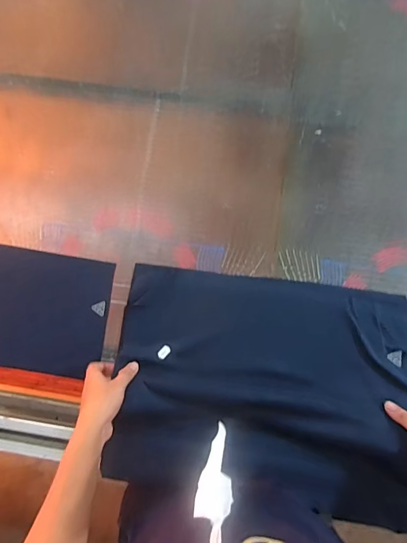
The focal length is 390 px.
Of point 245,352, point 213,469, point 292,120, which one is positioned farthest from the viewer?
point 292,120

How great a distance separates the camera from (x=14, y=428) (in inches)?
25.09

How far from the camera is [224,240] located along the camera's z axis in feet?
2.336

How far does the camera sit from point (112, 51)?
31.18 inches

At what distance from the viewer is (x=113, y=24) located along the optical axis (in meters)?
0.802

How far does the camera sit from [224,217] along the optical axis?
0.721 meters

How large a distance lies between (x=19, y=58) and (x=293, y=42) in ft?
1.848

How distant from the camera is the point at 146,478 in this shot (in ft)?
1.960

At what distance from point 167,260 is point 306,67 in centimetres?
47.5

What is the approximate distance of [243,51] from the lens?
2.576 feet

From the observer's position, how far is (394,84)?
2.578 ft

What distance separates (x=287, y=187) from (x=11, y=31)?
0.668 metres

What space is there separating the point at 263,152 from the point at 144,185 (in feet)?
0.775

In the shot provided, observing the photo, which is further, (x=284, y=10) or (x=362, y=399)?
(x=284, y=10)

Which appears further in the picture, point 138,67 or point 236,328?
point 138,67

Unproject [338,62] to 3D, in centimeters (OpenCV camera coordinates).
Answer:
(26.4, -41.3, 78.0)

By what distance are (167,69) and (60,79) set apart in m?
0.221

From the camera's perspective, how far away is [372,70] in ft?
2.568

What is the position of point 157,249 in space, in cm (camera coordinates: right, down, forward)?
(-8.5, -4.1, 69.8)

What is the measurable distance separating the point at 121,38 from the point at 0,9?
28.0 cm

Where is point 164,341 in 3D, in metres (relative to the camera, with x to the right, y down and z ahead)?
(-0.068, 0.117, 0.657)

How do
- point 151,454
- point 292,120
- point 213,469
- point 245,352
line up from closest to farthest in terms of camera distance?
point 213,469
point 151,454
point 245,352
point 292,120

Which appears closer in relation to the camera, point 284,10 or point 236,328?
point 236,328
